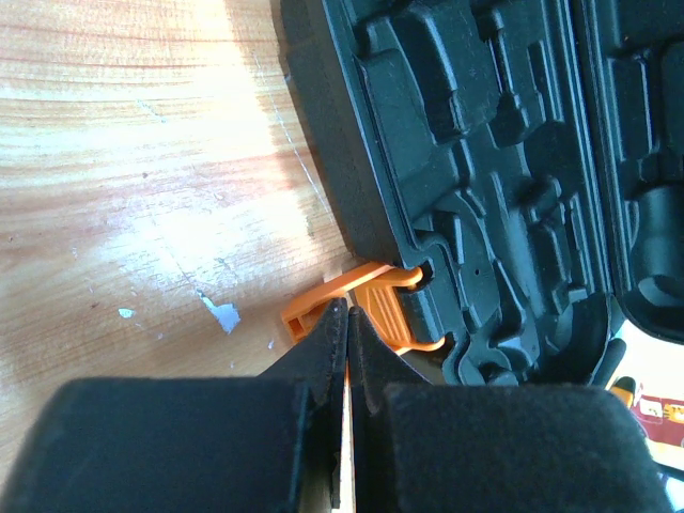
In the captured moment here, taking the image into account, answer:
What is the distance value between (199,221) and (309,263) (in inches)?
1.65

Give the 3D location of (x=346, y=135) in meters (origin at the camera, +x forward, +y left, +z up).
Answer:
(0.123, 0.001, 0.037)

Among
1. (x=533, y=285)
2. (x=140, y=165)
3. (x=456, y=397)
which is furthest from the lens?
(x=533, y=285)

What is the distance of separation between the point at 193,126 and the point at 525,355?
18.9 centimetres

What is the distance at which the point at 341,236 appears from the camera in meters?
0.158

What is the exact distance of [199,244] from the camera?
0.406 feet

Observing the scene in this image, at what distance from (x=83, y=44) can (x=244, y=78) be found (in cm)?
4.3

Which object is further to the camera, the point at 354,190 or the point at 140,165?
the point at 354,190

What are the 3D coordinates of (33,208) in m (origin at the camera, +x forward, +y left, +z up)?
(0.097, 0.075, 0.012)

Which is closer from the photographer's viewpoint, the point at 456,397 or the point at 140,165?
the point at 456,397

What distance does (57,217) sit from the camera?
10.1 cm

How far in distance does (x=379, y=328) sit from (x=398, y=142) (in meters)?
0.066

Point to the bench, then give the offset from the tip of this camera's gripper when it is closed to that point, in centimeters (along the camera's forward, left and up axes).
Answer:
(203, 128), offset (-2.7, 4.2, 5.7)

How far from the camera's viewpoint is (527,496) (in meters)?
0.028

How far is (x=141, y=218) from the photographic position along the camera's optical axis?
11.3 centimetres

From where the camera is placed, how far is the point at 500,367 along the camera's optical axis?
21.0 centimetres

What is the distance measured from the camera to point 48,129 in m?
0.098

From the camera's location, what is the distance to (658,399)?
0.404m
